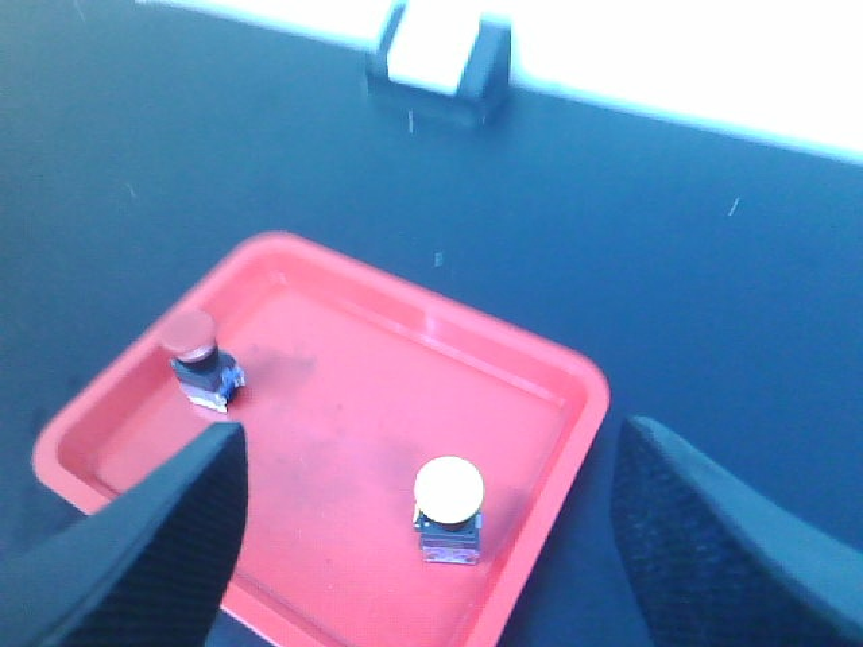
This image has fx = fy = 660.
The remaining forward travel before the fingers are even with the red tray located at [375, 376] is 14.2 in.
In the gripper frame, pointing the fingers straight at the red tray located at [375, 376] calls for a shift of 1.5 in left and 6.7 in down.
